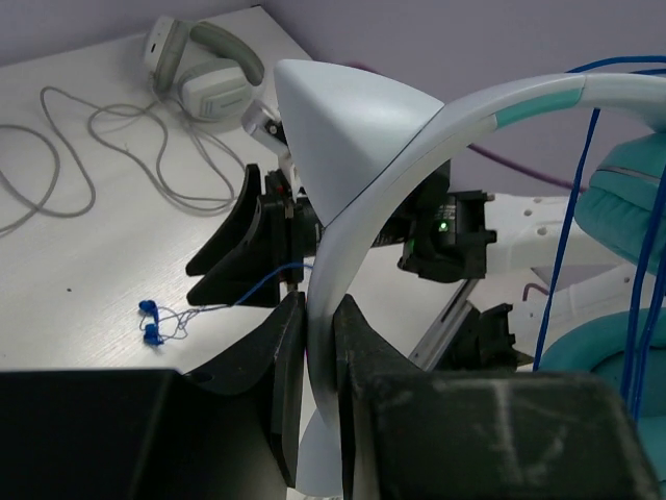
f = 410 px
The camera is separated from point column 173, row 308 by 51.3 centimeters.
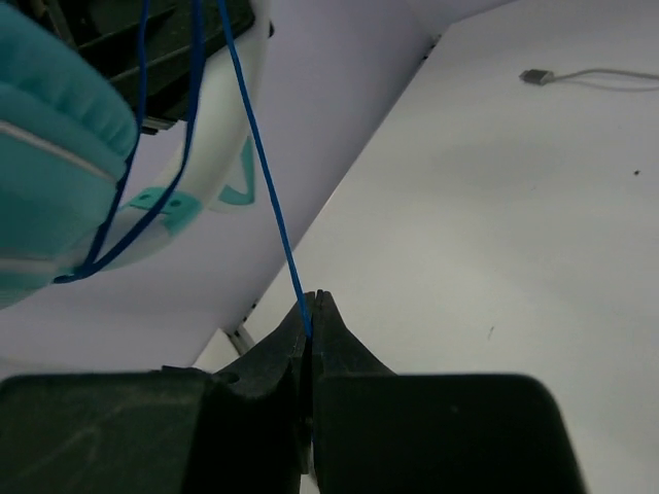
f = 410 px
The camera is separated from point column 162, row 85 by 19.3 centimeters.
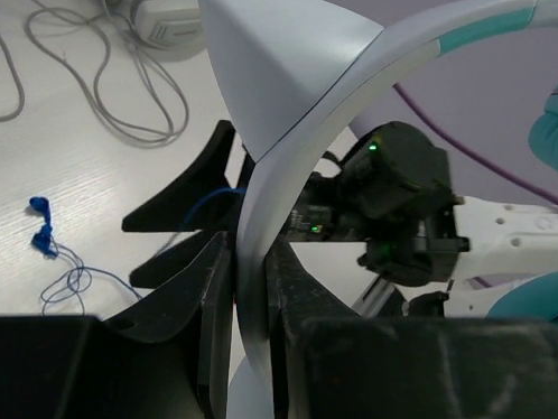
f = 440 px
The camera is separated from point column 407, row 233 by 36.9 centimeters.
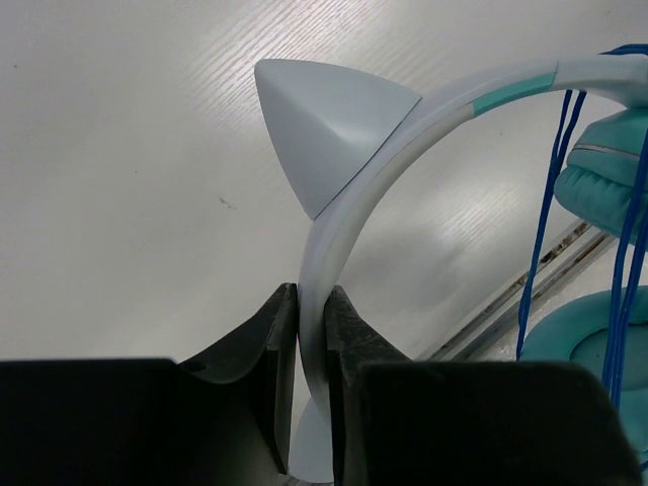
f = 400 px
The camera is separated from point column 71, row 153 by 26.8 centimeters.
